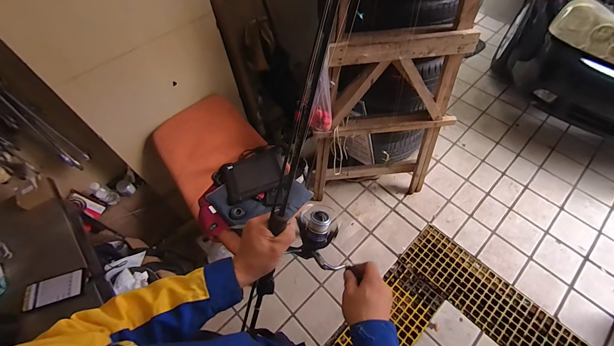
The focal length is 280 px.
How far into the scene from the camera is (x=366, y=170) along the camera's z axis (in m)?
1.700

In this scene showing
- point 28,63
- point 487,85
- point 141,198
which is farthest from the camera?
point 487,85

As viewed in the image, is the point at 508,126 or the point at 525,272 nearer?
the point at 525,272

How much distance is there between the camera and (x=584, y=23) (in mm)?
1584

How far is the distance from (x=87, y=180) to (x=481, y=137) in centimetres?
241.4

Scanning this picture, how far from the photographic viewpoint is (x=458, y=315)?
4.723ft

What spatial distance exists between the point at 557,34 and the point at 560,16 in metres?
0.100

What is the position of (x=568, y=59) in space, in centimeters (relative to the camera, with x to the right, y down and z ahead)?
(155.7, -67.5, 168.6)

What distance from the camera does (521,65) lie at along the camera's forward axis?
1.983 metres

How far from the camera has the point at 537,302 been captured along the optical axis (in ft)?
4.755

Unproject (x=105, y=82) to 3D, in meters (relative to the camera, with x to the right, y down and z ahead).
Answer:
(-0.717, -0.321, 1.008)

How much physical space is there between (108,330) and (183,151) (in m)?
1.025

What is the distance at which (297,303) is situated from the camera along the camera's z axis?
1538 mm

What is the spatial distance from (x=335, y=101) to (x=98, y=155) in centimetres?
108.5

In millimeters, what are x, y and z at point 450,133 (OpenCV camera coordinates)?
(1048, -286, 2070)

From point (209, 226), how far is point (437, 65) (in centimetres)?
125.2

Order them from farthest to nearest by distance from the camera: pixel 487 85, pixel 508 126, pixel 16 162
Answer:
pixel 487 85
pixel 508 126
pixel 16 162

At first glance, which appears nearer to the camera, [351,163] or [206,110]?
[206,110]

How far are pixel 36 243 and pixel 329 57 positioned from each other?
3.899 feet

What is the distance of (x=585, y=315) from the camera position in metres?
1.402

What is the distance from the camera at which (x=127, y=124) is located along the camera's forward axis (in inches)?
46.16

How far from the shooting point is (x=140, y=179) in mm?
1412

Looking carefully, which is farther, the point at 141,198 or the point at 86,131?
the point at 141,198
